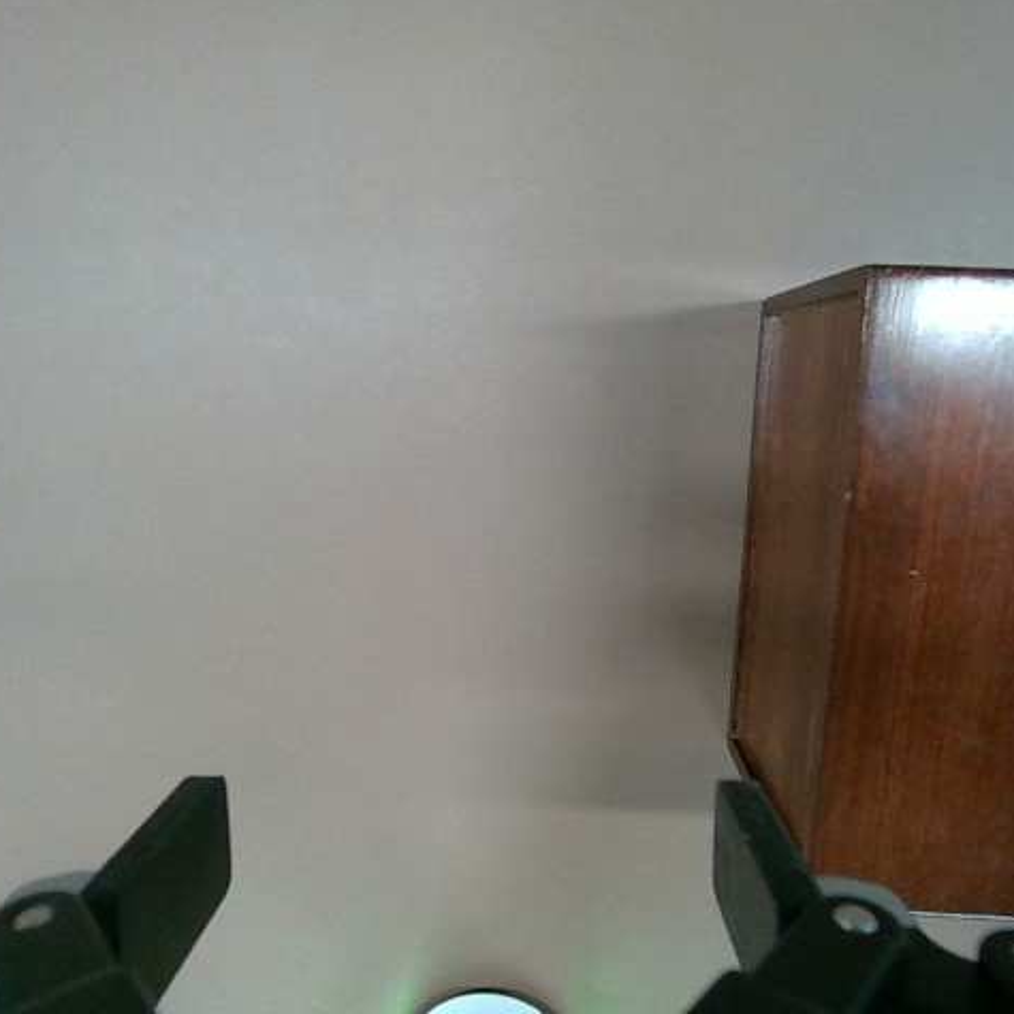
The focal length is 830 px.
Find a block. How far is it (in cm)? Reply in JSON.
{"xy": [965, 705], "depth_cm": 42.9}
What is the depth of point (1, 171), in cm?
61.1
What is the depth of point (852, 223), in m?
0.593
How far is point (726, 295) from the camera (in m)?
0.605
